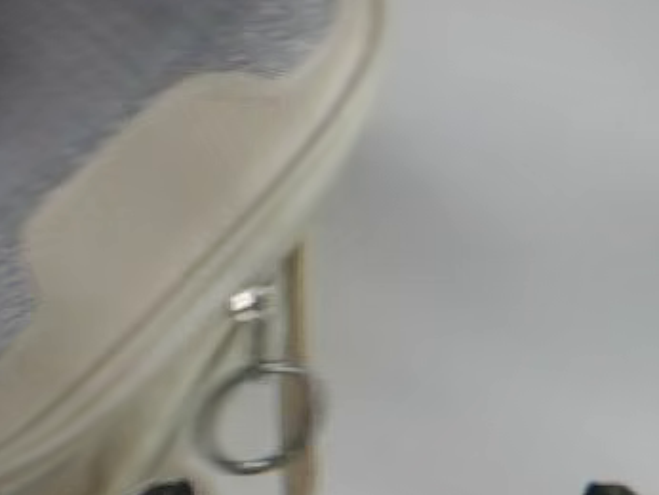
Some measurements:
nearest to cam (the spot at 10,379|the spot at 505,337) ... The spot at 10,379
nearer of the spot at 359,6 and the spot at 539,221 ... The spot at 359,6
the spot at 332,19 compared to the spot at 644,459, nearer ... The spot at 332,19
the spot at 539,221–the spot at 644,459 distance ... 3.9 inches
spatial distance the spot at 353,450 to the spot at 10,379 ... 6.6 inches
